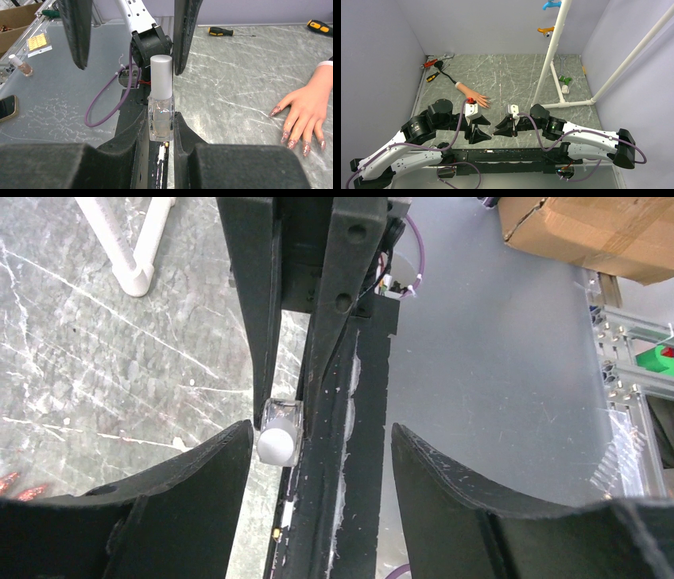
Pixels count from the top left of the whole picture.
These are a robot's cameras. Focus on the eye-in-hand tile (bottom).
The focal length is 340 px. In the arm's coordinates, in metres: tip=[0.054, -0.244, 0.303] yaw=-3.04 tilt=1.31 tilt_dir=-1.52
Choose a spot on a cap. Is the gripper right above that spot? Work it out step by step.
Cap: at (277, 444)
Where the gripper would land: (280, 502)
Offset right in the image ≈ -0.018 m
Offset up in the image ≈ -0.002 m
Image right, in the arm's axes = (cos(yaw), sin(yaw)) = (cos(-3.04), sin(-3.04)) = (-0.995, -0.101)
Image up, in the arm's axes = (-sin(yaw), cos(yaw)) = (0.101, -0.995)
Move = offset right × image right + offset up × image up = -0.018 × (-0.995, -0.101) + (-0.002) × (0.101, -0.995) = (0.018, 0.004) m
New position = tip + move = (0.054, -0.244) + (0.018, 0.004) = (0.072, -0.240) m
Distance to move = √(0.018² + 0.004²) = 0.018 m
Lined up (within 0.02 m)? 0.018 < 0.02, so yes
